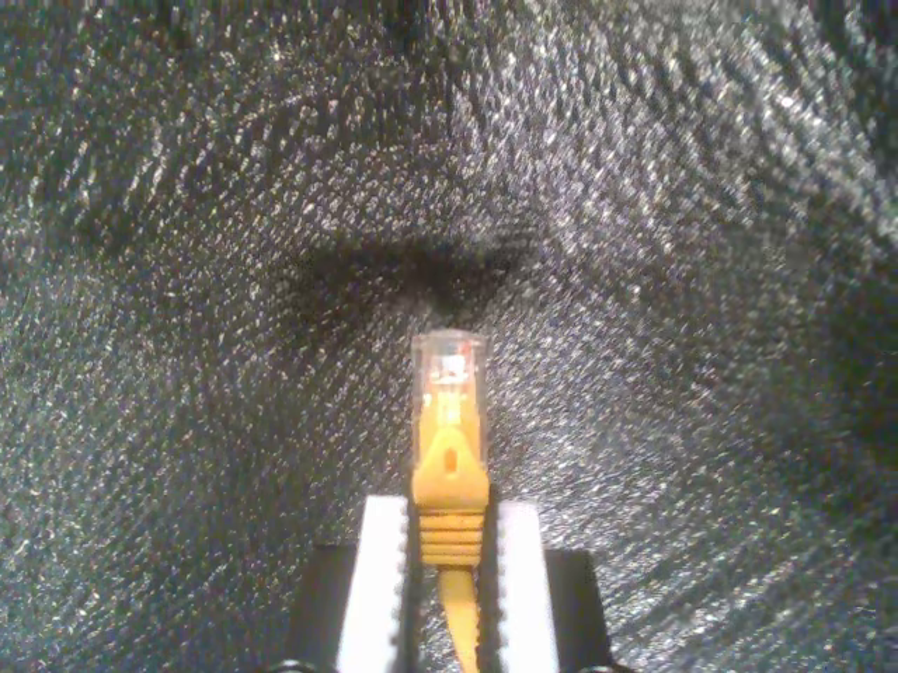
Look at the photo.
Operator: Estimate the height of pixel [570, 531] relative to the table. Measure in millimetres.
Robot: It's 0 millimetres up.
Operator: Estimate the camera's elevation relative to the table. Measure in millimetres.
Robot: The camera is at 388 millimetres.
